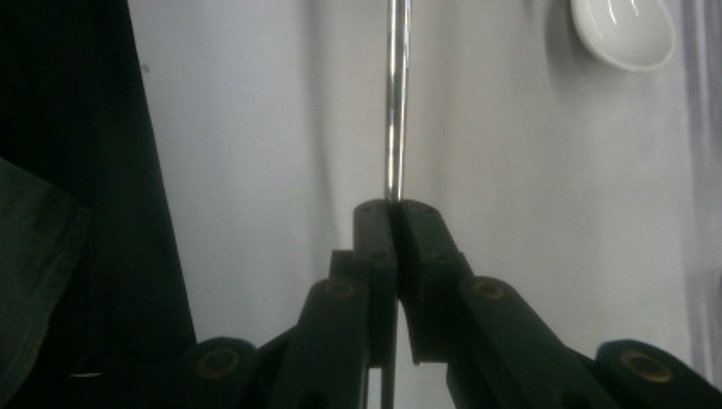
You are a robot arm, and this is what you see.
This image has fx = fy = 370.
**Question:** Compute the depth of the surface at (285, 128) in camera coordinates. I need it in centimeters.
**Answer:** 15.0

**Question:** Compute the depth of the surface at (360, 33) in camera coordinates. I need it in centimeters.
**Answer:** 15.2

**Question:** Compute the depth of the surface at (618, 258) in camera coordinates. I need it in centimeters.
**Answer:** 17.8

**Question:** Compute the depth of the surface at (57, 321) in camera coordinates. I need it in centimeters.
**Answer:** 20.2

**Question:** Compute the depth of the surface at (644, 154) in camera coordinates. I need it in centimeters.
**Answer:** 17.6

